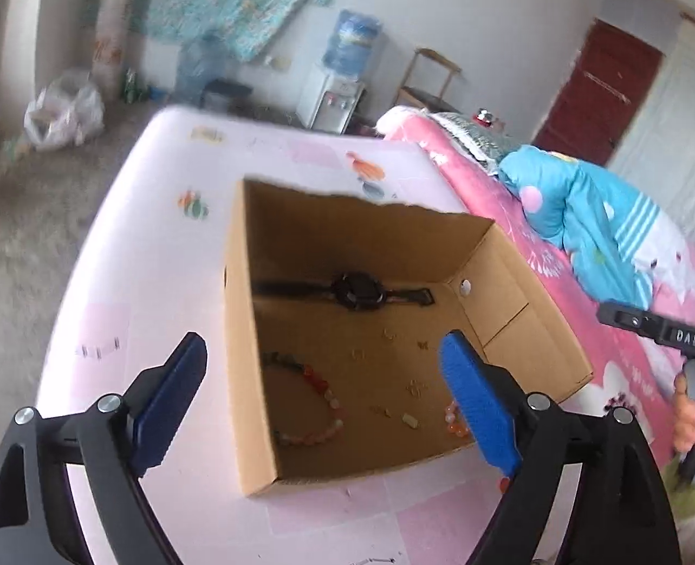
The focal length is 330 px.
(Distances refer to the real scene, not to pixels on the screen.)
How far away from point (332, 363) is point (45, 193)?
3.823 feet

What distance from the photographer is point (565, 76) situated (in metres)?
2.140

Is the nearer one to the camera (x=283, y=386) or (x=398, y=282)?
(x=283, y=386)

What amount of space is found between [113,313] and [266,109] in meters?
1.838

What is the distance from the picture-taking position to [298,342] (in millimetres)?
294

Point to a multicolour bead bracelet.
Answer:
(309, 408)

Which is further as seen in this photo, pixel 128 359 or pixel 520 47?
pixel 520 47

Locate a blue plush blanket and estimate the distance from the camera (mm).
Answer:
(588,229), 535 mm

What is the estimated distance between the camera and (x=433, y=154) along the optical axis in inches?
28.41

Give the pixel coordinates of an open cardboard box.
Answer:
[247,364]

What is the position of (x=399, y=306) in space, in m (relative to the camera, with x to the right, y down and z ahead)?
(0.059, 0.028, 0.375)

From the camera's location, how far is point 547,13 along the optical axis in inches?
63.96

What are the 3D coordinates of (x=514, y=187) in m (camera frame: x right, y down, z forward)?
(0.391, -0.210, 0.680)

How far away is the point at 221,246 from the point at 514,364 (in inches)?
13.83

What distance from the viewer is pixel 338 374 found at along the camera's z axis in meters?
0.287

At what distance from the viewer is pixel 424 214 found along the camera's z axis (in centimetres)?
32.7

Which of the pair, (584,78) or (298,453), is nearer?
(298,453)

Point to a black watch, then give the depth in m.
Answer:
(355, 290), 0.347 m

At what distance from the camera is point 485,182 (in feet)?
2.246

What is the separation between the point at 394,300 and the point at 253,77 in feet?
5.902

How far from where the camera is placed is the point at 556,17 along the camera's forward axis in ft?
5.435

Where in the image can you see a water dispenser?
(350, 66)
